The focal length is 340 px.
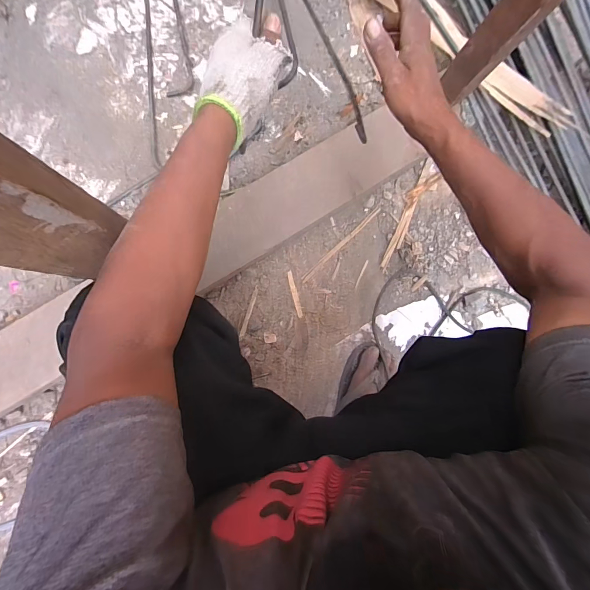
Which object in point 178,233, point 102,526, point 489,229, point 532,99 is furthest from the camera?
point 532,99

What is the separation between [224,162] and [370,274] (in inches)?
17.13

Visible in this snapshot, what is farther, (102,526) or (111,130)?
(111,130)

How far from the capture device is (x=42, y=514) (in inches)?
7.04

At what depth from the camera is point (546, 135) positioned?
617mm

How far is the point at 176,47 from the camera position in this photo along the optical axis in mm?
651

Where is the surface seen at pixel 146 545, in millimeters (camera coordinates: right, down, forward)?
(-76, 129, 176)

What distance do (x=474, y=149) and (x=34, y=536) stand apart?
0.462 m

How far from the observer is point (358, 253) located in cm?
68.9

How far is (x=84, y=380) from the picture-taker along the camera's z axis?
0.239 meters

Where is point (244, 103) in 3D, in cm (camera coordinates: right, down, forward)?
(-4.7, -18.0, 32.2)

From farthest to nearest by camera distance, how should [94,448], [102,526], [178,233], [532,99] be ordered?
[532,99]
[178,233]
[94,448]
[102,526]

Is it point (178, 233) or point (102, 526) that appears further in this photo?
point (178, 233)

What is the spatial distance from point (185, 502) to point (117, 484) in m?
0.047

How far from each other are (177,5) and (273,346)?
671mm

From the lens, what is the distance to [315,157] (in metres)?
0.615

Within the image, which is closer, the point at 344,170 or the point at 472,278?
the point at 344,170

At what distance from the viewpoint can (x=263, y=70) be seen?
326mm

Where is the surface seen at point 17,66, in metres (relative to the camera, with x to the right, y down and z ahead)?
(-0.505, -0.416, 0.625)

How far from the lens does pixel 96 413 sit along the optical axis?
21.1 centimetres

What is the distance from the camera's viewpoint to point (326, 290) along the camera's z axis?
2.227ft

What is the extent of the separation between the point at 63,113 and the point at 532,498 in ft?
2.769

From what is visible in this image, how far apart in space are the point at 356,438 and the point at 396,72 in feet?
1.320
